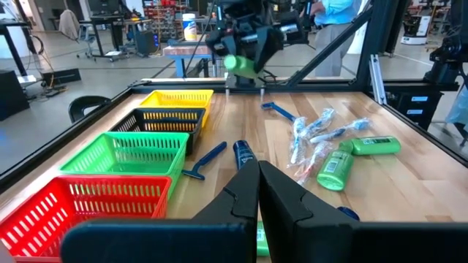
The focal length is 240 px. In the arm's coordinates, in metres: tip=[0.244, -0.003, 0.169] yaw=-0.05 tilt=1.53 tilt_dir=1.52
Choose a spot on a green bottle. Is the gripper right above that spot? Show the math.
Green bottle: at (238, 64)
Spot straight below the gripper: below the image
Gap right in the image ~ -0.007 m
Gap up in the image ~ 0.316 m
Image right, in the arm's axes = (cos(yaw), sin(yaw)) = (cos(-0.05), sin(-0.05)) = (0.999, -0.050)
Image up, in the arm's axes = (-sin(yaw), cos(yaw)) = (0.050, 0.999)
Move = gap right * image right + gap up * image up = -0.007 * (0.999, -0.050) + 0.316 * (0.050, 0.999) = (0.009, 0.316) m
New position = tip + move = (0.244, -0.003) + (0.009, 0.316) = (0.253, 0.313) m
Distance to move = sqrt(0.009**2 + 0.316**2) = 0.316 m
Lined up (within 0.02 m)? 0.316 >= 0.02, so no
